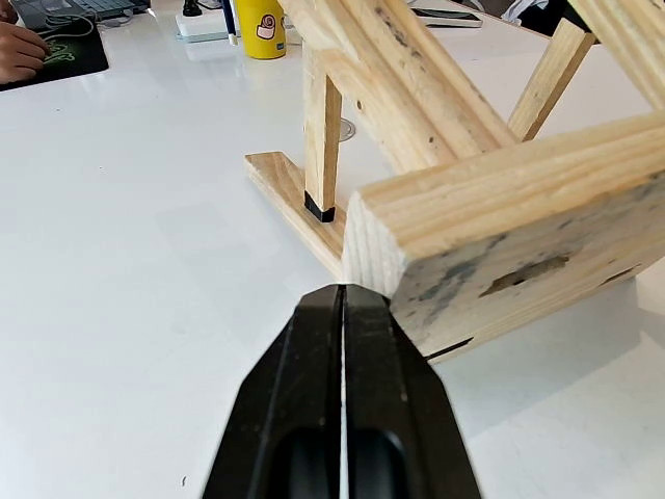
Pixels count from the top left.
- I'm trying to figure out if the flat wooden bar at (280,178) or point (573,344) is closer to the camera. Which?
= point (573,344)
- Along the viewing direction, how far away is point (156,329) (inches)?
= 7.9
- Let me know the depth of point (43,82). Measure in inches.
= 17.8
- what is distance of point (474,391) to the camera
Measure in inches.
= 7.1
